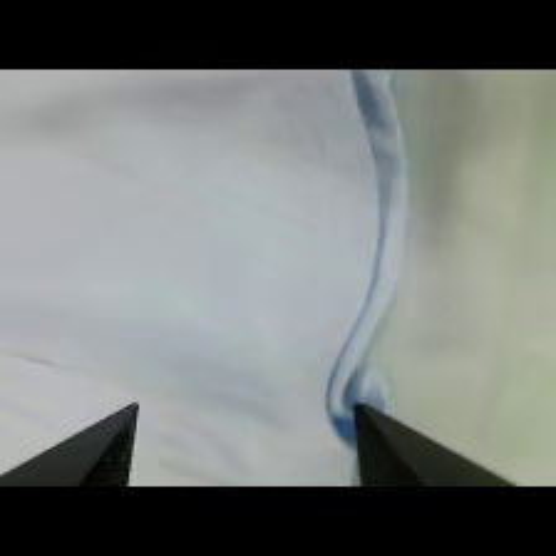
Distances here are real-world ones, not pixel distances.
Please determine how far apart the spot at pixel (462, 197) and the spot at pixel (398, 232) are. Answer: 2.3 cm
distance camera the spot at pixel (405, 269) Answer: 19.4 cm
How far into the scene is the spot at pixel (462, 197), counting from the camera? Answer: 17.4 cm
